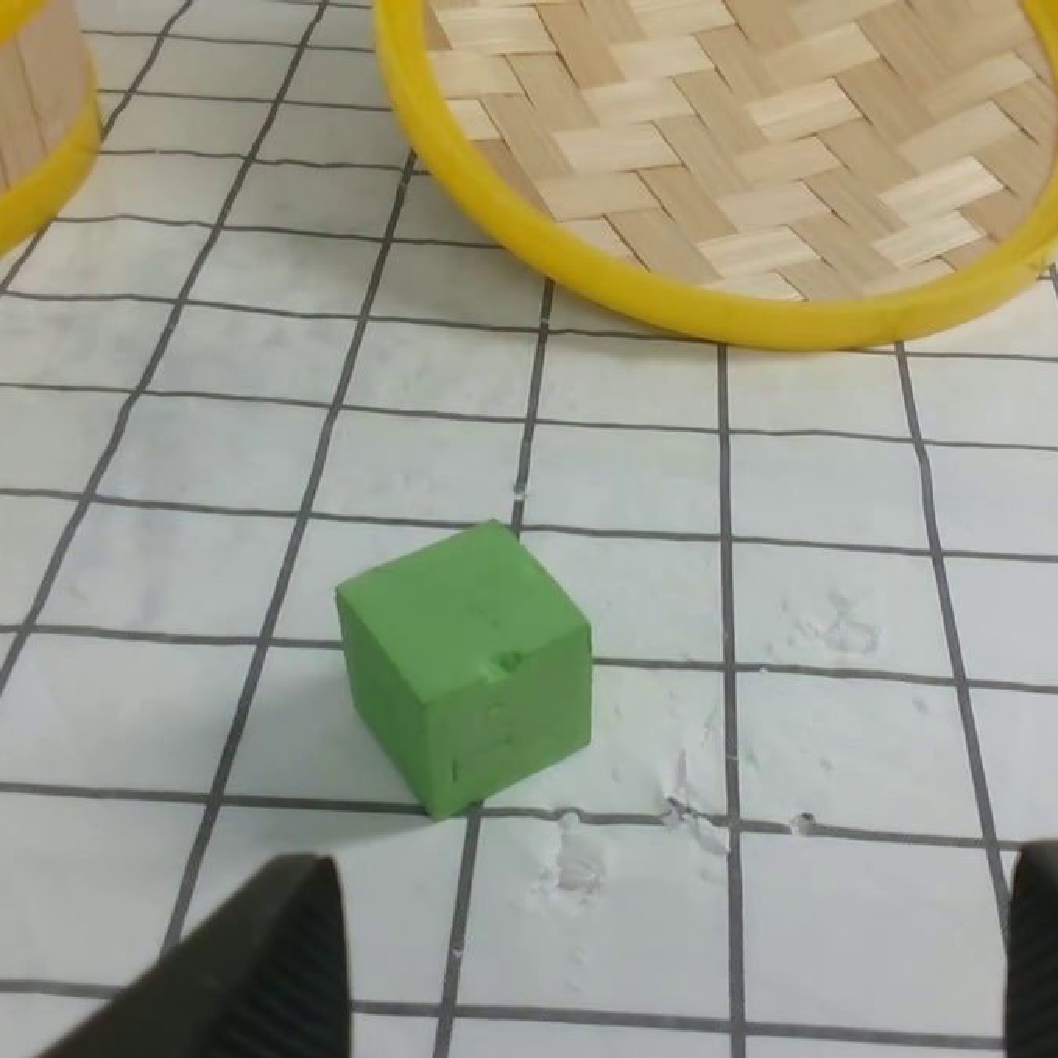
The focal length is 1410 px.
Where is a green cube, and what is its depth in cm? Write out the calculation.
Location: (458, 617)
Opposite edges: (415, 552), (527, 775)
Size in pixels = sqrt((527 - 415)^2 + (775 - 552)^2) = 250 px
Actual size: about 4.6 cm
Distance = focal length * actual size / size in pixels = 1410 * 4.6 / 250 = 25.9 cm
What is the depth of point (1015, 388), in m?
0.368
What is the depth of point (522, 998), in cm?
23.5
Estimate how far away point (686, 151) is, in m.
0.417
